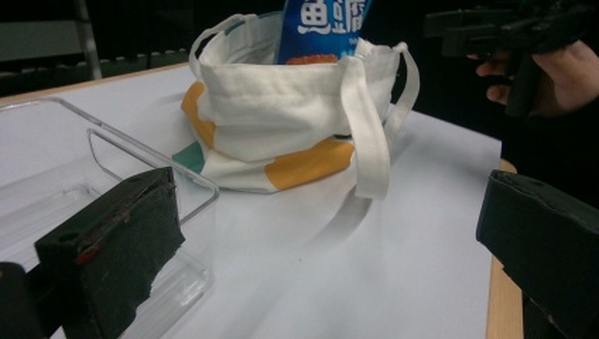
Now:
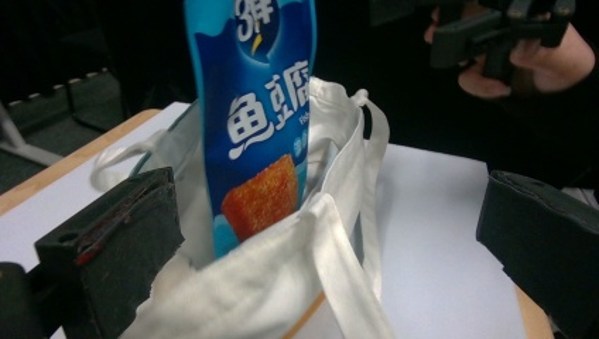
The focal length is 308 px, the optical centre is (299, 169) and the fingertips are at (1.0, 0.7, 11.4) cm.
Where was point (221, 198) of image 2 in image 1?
[285, 59]
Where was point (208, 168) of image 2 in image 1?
[283, 28]
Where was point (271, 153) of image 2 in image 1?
[324, 46]
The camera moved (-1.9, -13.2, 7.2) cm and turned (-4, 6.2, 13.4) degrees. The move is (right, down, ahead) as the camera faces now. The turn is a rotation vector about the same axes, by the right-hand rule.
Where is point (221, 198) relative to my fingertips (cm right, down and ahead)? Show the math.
Same point in image 1: (285, 59)
Lens distortion: small
Corrected for the turn = (285, 59) rotated by (4, -6.2, -13.4) degrees = (222, 43)
Parallax in y = 43 − 198 = -155 px
Pixels from centre = 43 − 169 = -126 px
Depth = (focal length × move down − pixels from centre × move ahead) ÷ parallax = (308 × (-13.2) − (-126) × 7.2) ÷ (-155) = (-4065.6 − (-907.2)) ÷ (-155) = -3158.4 ÷ (-155) = 20.4 cm
Right of the camera = (x − centre x) × depth ÷ focal length = (221 − 299) × 20.4 ÷ 308 = -5.2 cm
Down from the camera = (y − centre y) × depth ÷ focal length = (198 − 169) × 20.4 ÷ 308 = 1.9 cm
Offset = (right, down, depth) − fingertips = (-5.2, 1.9, 20.4) − (1.0, 0.7, 11.4) = (-6.2, 1.2, 9.0) cm
Between the fingers? no
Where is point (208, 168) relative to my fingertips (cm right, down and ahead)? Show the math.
Same point in image 1: (283, 28)
Lens distortion: small
Corrected for the turn = (283, 28) rotated by (4, -6.2, -13.4) degrees = (212, 11)
Parallax in y = 11 − 168 = -157 px
Pixels from centre = 11 − 169 = -158 px
Depth = (focal length × move down − pixels from centre × move ahead) ÷ parallax = (308 × (-13.2) − (-158) × 7.2) ÷ (-157) = (-4065.6 − (-1137.6)) ÷ (-157) = -2928 ÷ (-157) = 18.6 cm
Right of the camera = (x − centre x) × depth ÷ focal length = (208 − 299) × 18.6 ÷ 308 = -5.5 cm
Down from the camera = (y − centre y) × depth ÷ focal length = (168 − 169) × 18.6 ÷ 308 = -0.1 cm
Offset = (right, down, depth) − fingertips = (-5.5, -0.1, 18.6) − (1.0, 0.7, 11.4) = (-6.5, -0.8, 7.2) cm
Between the fingers? no
